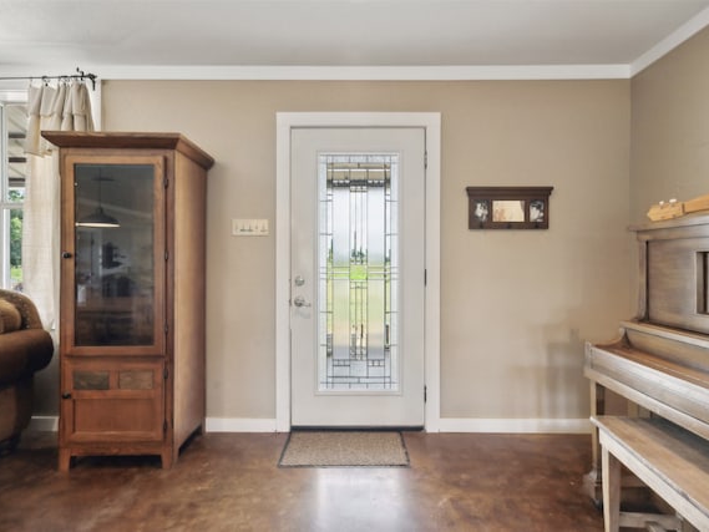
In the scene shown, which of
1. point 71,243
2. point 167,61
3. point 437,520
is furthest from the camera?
point 167,61

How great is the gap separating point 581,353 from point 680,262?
128 cm

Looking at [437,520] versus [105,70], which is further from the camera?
[105,70]

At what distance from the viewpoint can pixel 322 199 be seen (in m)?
2.83

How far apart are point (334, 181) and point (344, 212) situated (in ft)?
0.73

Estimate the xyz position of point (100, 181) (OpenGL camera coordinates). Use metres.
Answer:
(-1.42, 0.48, -2.31)

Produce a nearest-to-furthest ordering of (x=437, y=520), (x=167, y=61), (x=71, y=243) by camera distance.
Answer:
1. (x=437, y=520)
2. (x=71, y=243)
3. (x=167, y=61)

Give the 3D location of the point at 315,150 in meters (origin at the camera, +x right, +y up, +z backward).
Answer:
(-0.26, 0.78, -2.80)

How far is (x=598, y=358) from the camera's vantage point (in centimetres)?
198

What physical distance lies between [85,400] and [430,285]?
216cm

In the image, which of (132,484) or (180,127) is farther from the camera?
(180,127)

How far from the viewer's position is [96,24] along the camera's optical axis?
230 cm

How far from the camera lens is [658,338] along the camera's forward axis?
1.75 meters

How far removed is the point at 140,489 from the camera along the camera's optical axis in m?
2.14

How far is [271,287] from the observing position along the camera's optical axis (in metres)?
2.82

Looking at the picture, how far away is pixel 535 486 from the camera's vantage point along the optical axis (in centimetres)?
219

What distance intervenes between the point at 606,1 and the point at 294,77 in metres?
1.81

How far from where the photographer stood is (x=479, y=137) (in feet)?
9.25

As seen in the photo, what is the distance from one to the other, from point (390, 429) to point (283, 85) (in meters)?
2.44

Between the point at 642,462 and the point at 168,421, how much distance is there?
222cm

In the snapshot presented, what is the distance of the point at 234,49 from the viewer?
2562mm

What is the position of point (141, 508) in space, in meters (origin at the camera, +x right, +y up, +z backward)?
(-1.02, -1.16, -1.98)

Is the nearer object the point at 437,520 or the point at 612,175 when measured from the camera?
the point at 437,520
